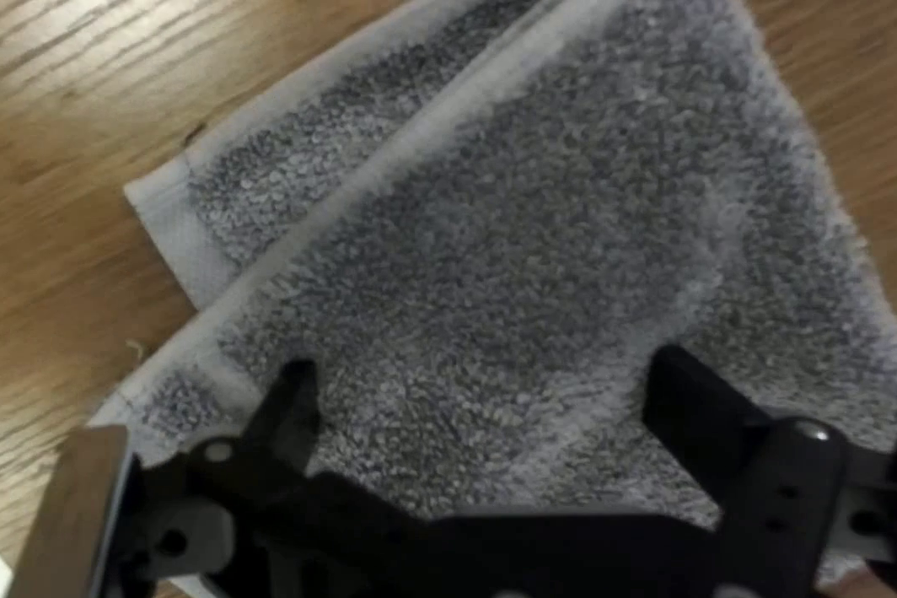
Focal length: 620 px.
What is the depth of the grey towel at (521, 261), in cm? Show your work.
Physical size ≈ 17.3 cm
Endpoints: (166, 261), (872, 261)
Size in the image = 872 - 166 = 706 px
Depth = focal length · physical size / size in the image = 620 · 17.3 / 706 = 15.2 cm
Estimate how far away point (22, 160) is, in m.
0.142
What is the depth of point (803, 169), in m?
0.146
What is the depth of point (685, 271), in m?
0.151
